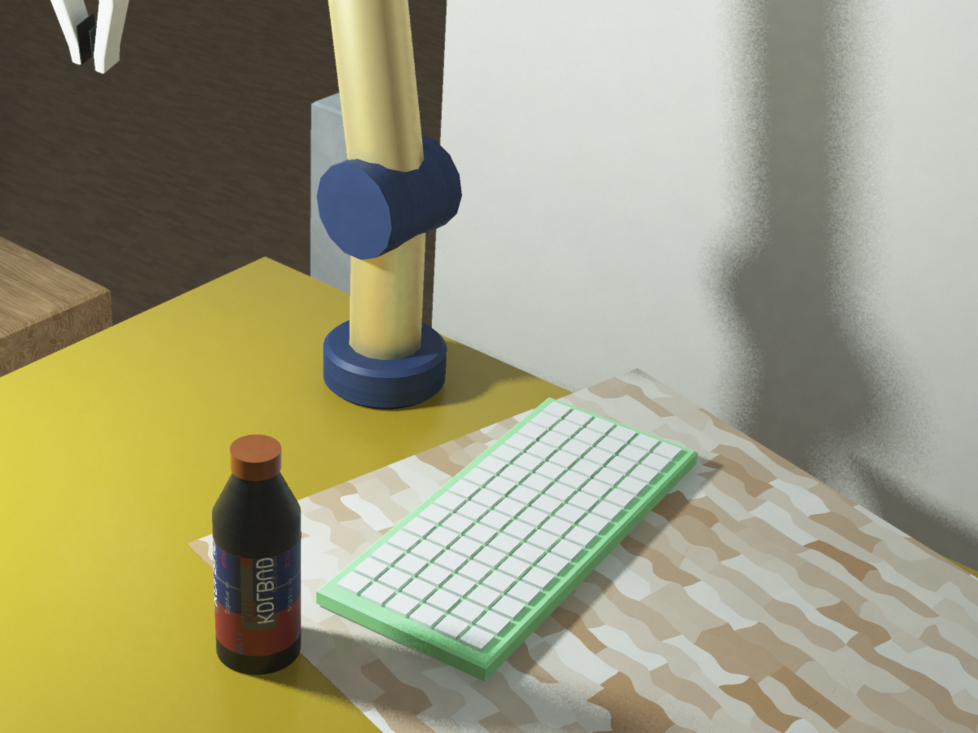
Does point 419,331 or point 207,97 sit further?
point 207,97

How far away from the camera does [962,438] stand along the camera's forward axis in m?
1.443

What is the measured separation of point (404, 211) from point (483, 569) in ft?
0.918

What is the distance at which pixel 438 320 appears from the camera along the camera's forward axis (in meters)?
1.791

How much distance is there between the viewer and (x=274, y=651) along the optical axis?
3.359ft

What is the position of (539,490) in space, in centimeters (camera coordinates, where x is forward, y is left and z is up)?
(119.0, -3.6, -8.9)

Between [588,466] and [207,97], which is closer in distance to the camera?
[588,466]

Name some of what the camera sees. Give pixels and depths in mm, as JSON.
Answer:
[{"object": "bottle", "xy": [257, 561], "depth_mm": 985}]

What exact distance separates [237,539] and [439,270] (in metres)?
0.814

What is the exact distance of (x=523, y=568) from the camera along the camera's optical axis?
111.0 centimetres

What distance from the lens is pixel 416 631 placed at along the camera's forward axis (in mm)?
1052

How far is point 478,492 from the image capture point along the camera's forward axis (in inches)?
46.59

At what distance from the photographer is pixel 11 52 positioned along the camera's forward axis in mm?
4506

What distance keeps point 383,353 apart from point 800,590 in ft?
1.223

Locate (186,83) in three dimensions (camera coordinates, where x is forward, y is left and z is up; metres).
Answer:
(4.386, 0.795, 0.744)

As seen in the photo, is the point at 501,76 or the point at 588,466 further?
the point at 501,76

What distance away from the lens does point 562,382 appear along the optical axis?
1711 mm

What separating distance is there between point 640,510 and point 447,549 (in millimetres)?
148
